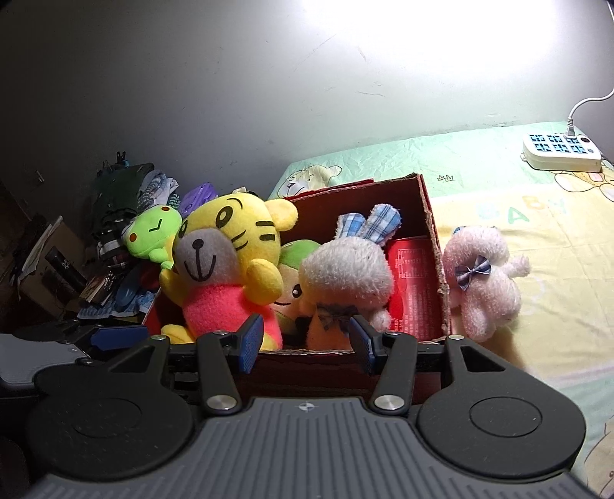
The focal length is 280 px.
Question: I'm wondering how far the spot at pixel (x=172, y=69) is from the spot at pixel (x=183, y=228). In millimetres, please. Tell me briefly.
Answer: About 607mm apart.

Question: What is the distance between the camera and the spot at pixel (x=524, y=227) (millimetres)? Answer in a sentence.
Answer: The spot at pixel (x=524, y=227) sits about 311mm away.

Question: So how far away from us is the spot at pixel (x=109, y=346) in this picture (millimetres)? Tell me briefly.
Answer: 175mm from the camera.

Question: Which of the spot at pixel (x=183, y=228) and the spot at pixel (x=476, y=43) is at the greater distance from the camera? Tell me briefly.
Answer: The spot at pixel (x=476, y=43), by depth.

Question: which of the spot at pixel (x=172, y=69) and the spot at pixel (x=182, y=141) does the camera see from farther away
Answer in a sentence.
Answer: The spot at pixel (x=182, y=141) is farther.

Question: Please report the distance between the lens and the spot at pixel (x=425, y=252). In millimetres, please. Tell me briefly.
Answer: 255mm, roughly.

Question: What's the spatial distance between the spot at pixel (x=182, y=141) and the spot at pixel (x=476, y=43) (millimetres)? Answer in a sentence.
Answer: I get 815mm.

